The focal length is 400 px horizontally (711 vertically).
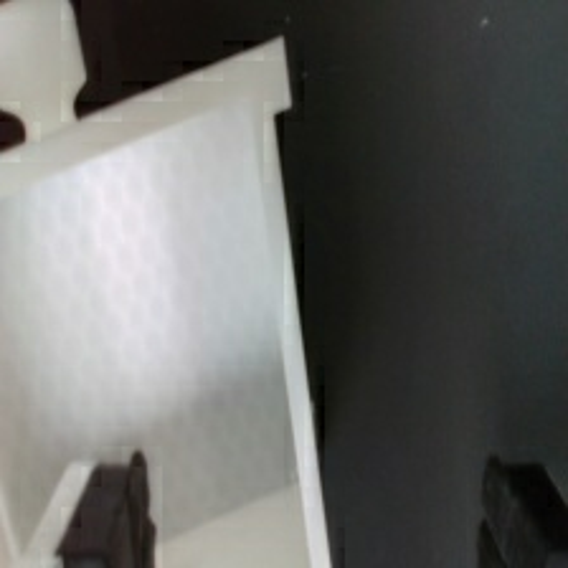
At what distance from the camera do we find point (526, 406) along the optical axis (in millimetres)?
147

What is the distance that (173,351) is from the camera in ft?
0.430

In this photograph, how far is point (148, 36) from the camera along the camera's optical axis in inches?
4.63

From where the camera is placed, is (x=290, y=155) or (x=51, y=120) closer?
(x=51, y=120)

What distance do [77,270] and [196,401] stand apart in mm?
44

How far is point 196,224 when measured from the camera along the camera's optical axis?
126 mm

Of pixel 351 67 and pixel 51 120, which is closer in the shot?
pixel 51 120

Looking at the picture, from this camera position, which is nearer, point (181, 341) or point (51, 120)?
point (51, 120)

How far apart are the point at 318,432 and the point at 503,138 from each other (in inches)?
3.26

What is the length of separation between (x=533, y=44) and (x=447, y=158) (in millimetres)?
33

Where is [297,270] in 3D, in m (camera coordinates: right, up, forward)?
(0.003, 0.002, 0.131)

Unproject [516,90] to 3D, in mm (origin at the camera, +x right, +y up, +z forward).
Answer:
(74, 35, 130)

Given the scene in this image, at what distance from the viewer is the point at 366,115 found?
0.127 m

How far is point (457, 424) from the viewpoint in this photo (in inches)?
5.73

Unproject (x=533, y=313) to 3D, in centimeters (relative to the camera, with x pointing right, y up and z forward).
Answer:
(8.7, -0.7, 14.2)

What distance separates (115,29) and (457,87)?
0.344 ft

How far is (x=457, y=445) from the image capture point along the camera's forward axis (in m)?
0.147

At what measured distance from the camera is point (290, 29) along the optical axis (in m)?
0.121

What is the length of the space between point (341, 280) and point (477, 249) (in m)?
0.047

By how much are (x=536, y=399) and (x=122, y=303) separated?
0.479 ft

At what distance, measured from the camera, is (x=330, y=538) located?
0.147m
